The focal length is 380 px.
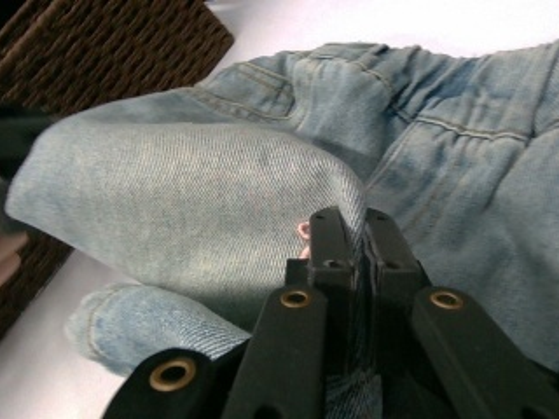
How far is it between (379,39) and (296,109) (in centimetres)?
8.0

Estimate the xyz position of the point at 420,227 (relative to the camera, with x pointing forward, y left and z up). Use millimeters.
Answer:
(127, -49, -6)

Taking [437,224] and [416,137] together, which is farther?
[416,137]

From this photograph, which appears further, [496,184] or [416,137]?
[416,137]

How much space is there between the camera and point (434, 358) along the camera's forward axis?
2.23 inches

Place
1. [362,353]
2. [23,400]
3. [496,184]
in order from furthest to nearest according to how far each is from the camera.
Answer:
[23,400], [496,184], [362,353]

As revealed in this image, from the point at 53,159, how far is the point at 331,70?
14.1cm

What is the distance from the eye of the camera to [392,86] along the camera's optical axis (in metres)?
0.190

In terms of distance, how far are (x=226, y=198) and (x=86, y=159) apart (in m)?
0.058

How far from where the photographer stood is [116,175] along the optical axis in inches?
5.49

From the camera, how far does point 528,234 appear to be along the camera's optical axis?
0.297ft

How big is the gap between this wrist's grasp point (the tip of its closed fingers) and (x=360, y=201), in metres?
0.012

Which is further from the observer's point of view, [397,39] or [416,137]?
[397,39]

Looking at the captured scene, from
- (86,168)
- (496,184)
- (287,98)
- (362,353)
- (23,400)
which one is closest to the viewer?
(362,353)

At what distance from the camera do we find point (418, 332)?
64 millimetres

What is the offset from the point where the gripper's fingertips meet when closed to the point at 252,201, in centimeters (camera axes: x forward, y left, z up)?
(1.7, 2.7, 0.9)

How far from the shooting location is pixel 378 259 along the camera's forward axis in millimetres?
80

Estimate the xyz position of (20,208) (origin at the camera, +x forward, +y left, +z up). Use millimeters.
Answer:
(153, 99, 0)

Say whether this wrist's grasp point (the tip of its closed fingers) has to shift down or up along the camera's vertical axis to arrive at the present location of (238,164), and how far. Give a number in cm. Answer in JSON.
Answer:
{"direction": "up", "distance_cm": 2.2}

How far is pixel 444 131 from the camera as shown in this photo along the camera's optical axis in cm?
15.1

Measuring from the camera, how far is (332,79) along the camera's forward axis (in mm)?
207

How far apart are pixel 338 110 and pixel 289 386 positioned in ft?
0.554

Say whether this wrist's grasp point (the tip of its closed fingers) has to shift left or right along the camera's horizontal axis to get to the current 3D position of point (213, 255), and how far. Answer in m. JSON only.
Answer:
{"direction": "left", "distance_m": 0.041}

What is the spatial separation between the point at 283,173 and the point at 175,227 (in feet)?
0.145

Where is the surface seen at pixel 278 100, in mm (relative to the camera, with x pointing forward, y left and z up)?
(226, 0, 65)

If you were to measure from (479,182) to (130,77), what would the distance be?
0.305 meters

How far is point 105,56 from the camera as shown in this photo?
31.7 cm
